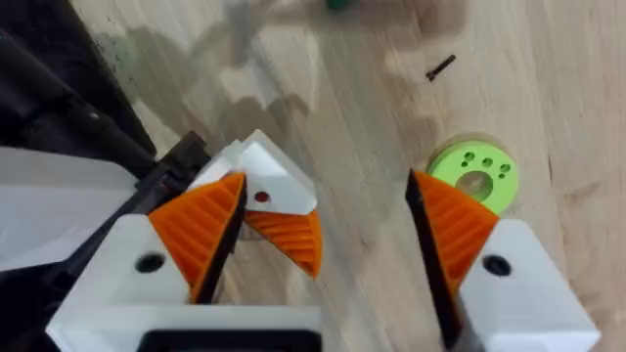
The depth gap between point column 207, row 320 and the farther point column 362, row 93 is 24.3 cm.
Along the camera's viewing axis, point column 87, row 300 is 10.1 cm out.
Between point column 113, row 197 and point column 462, row 233, the distance is 17.0 cm.
Comparing point column 294, row 175 and point column 462, row 233, the smaller distance from the camera belongs to point column 462, row 233.
Straight-line distance, point column 87, row 300 to point column 598, row 83: 39.4 cm.
The camera is separated from point column 113, row 197 by 18.8 cm.
Measured from the camera, point column 598, row 83 is 31.4 cm away.
A string stretched from point column 207, row 320 to point column 294, row 175 would measure 11.6 cm.
